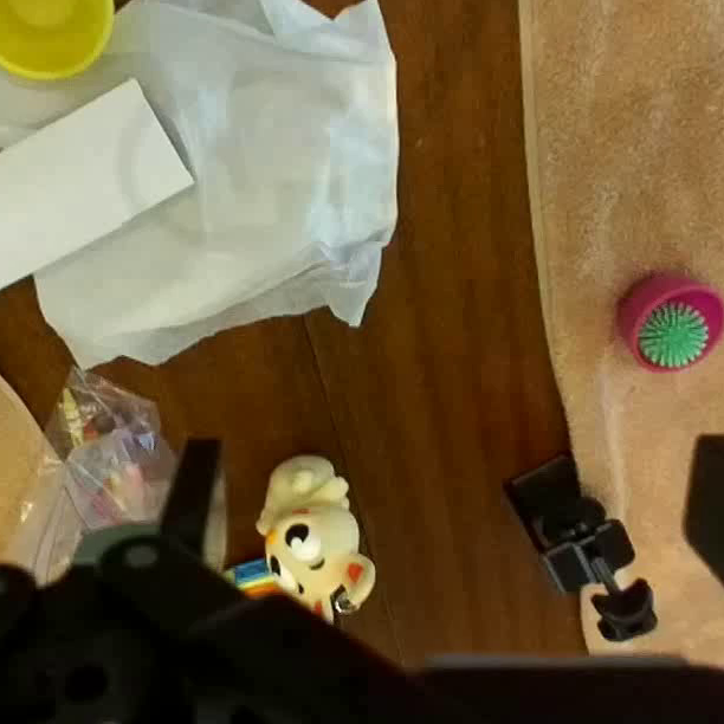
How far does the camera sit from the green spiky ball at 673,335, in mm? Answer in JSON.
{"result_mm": 506}

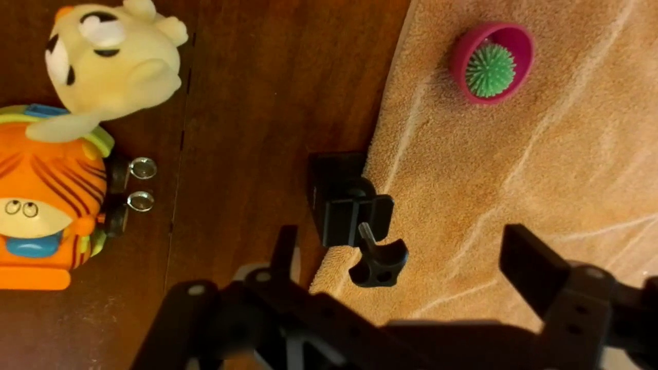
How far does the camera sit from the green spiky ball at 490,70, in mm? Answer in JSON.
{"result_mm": 275}

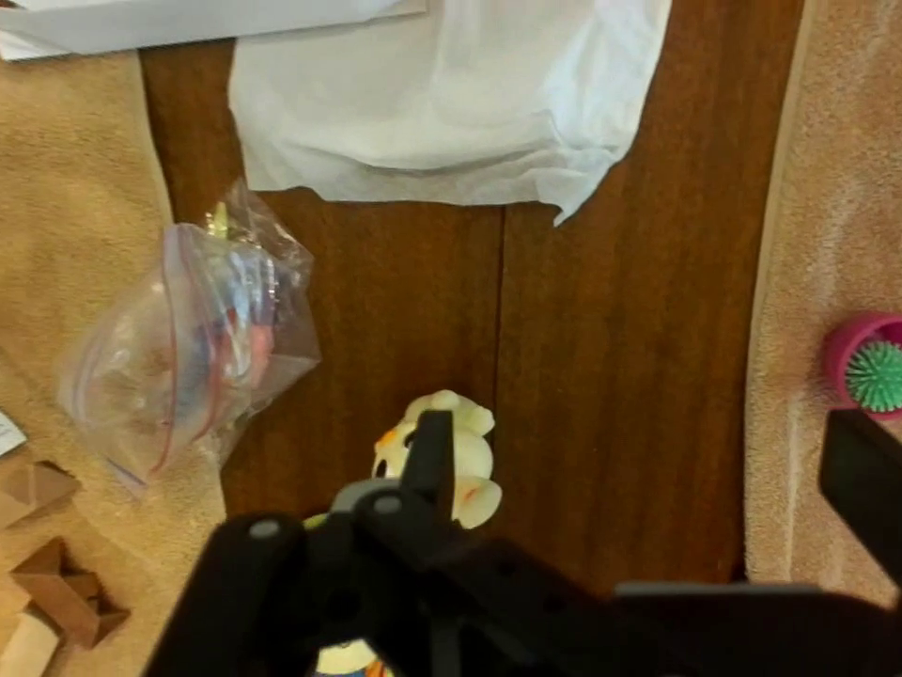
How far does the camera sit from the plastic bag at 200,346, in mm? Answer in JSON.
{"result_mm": 322}

